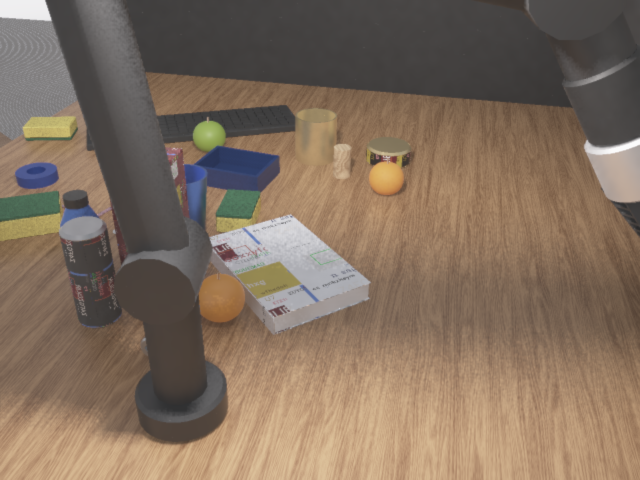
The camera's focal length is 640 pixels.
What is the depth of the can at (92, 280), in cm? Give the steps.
Actual size ≈ 14.0 cm
Edge pixels: (80, 217), (102, 327)
Size in the image = sqrt((102 - 80)^2 + (327 - 217)^2) = 112 px
Distance from the camera = focal length * actual size / size in the image = 640 * 14.0 / 112 = 80.0 cm
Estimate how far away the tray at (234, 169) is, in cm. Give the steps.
Actual size ≈ 14.6 cm
Edge pixels: (194, 163), (276, 176)
Size in the image = sqrt((276 - 194)^2 + (176 - 163)^2) = 83 px
Distance from the camera = focal length * actual size / size in the image = 640 * 14.6 / 83 = 112.6 cm
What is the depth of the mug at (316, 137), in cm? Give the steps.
Actual size ≈ 7.3 cm
Edge pixels: (296, 137), (335, 137)
Size in the image = 335 - 296 = 39 px
Distance from the camera = focal length * actual size / size in the image = 640 * 7.3 / 39 = 119.8 cm
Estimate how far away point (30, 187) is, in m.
1.11
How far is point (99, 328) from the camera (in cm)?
79.6
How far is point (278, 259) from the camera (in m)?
0.89
